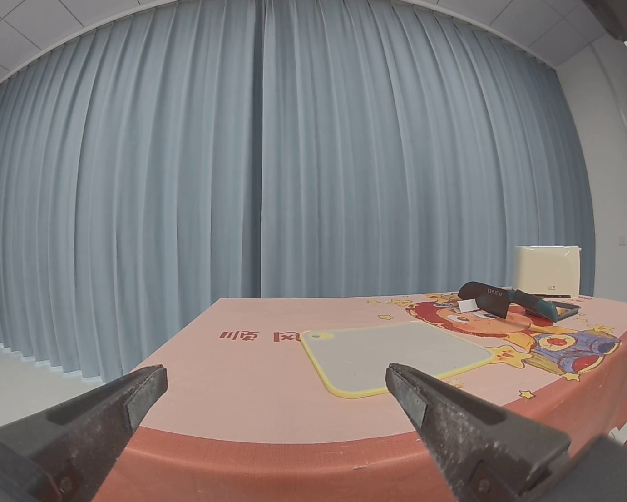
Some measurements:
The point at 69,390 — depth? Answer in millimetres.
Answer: 842mm
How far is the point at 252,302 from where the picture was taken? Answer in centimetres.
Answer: 65.2cm
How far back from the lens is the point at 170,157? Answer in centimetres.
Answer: 111.9cm
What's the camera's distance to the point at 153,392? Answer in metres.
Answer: 0.075m
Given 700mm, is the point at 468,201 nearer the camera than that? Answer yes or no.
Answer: No
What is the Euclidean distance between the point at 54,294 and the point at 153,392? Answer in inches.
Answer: 74.0in
